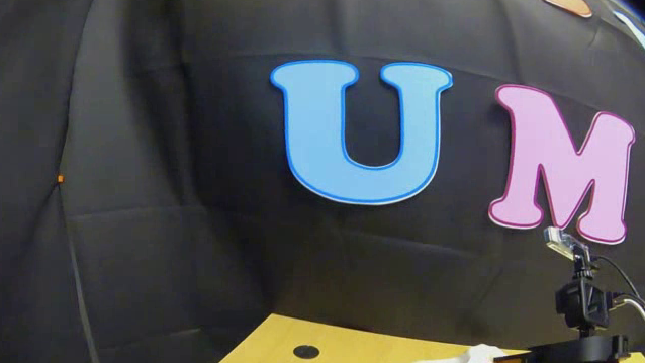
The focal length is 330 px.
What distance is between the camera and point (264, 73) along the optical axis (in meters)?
0.60

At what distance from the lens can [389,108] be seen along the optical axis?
0.57 meters

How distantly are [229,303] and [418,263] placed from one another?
449 mm

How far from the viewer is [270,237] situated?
65.7 cm

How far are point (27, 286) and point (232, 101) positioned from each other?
1.891ft

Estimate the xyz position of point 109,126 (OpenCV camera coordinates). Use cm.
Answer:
(-43.5, -16.1, 57.8)

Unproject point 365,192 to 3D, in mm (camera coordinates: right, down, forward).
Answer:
(78, 21, 586)

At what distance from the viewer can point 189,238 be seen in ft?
2.27

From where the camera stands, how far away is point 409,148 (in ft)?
1.84

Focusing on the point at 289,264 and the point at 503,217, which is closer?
the point at 503,217

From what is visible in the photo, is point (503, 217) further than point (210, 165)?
No

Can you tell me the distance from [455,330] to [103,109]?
92.5 centimetres

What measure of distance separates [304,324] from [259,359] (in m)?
0.18

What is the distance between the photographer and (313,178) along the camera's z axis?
0.60m

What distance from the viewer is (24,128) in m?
0.41

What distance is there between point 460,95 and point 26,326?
93.5 centimetres

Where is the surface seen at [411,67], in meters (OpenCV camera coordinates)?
(0.168, -0.244, 0.550)

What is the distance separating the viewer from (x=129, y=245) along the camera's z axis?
0.59m

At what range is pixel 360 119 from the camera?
57.8cm

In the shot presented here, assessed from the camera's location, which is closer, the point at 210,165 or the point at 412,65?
the point at 412,65

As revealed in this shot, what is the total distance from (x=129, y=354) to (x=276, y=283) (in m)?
0.41
